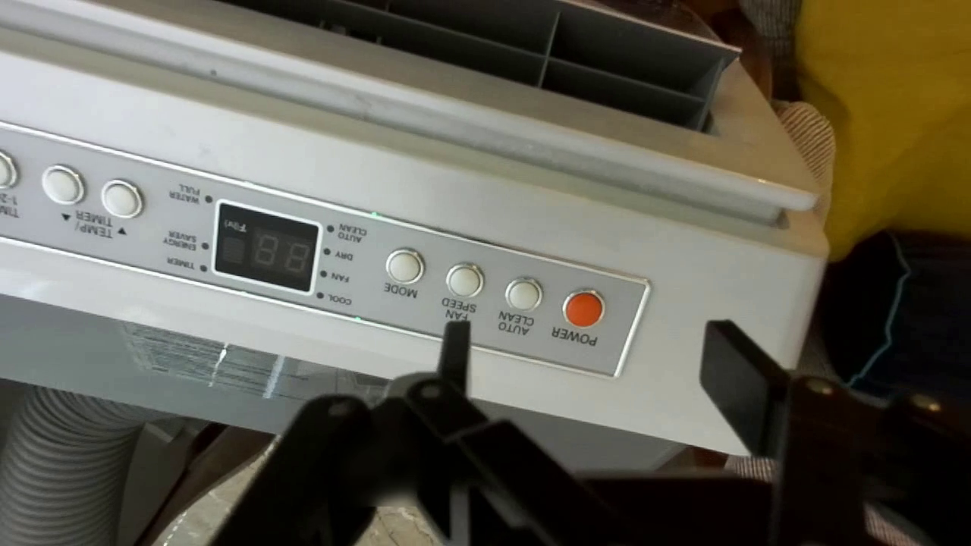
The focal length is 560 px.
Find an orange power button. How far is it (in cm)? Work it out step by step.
Pixel: (584, 310)
Edges: (565, 314), (603, 304)
Apparent size = √((603 - 565)² + (314 - 304)²) = 39 px
Real size ≈ 1.6 cm
Distance = focal length · real size / apparent size = 560 · 1.6 / 39 = 23.0 cm
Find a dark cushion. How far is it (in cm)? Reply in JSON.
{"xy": [934, 303], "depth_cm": 48.9}
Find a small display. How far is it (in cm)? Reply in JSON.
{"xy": [265, 246], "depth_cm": 22.8}
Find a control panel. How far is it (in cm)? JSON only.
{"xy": [513, 256], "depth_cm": 23.0}
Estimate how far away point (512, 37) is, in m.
0.26
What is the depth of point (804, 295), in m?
0.24
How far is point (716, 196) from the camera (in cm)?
23.4
